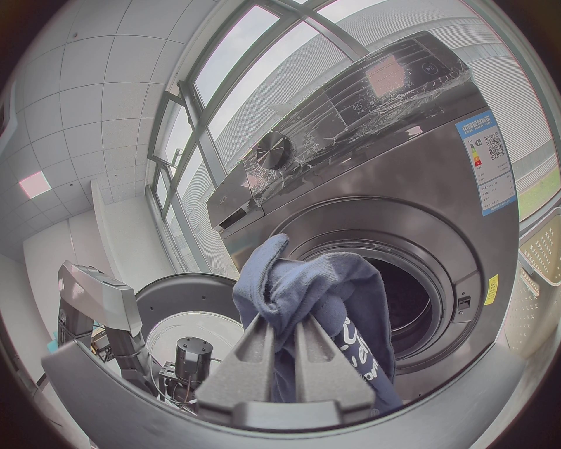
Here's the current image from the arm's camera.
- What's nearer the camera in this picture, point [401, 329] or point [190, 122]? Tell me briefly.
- Should be point [401, 329].
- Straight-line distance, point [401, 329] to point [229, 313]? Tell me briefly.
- My estimate is 40.9 centimeters.
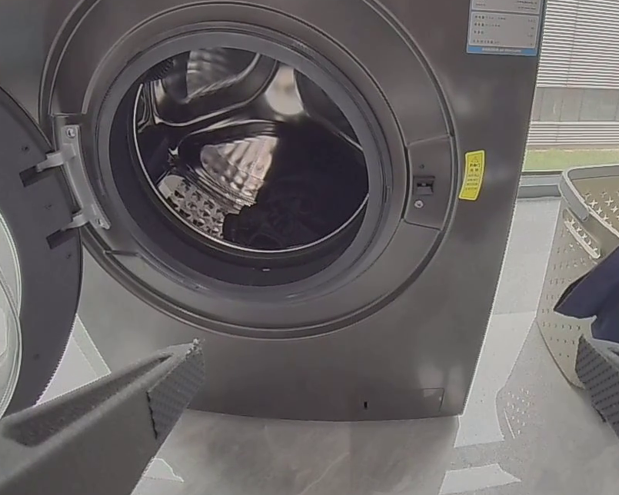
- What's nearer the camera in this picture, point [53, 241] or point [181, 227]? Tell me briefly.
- Should be point [53, 241].
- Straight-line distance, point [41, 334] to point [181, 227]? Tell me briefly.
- My estimate is 21.8 centimeters.
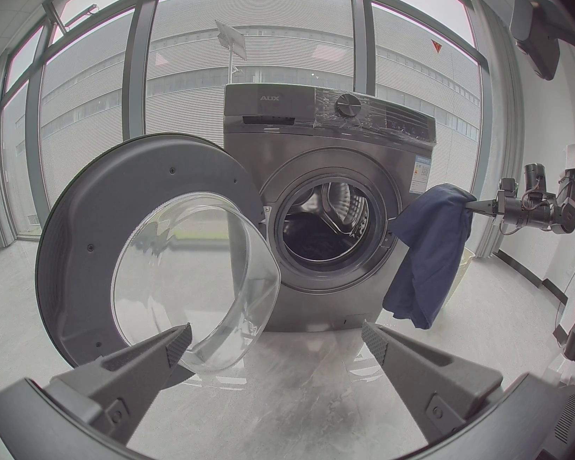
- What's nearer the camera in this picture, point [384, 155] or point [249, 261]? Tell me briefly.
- Should be point [249, 261].
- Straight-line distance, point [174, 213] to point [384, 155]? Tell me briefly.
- My estimate is 49.3 centimeters.
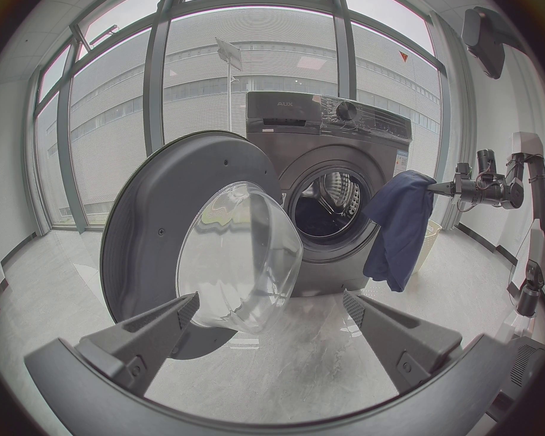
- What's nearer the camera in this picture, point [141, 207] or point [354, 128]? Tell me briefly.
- Should be point [141, 207].
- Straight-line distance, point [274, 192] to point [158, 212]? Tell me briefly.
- My estimate is 29.0 centimeters.
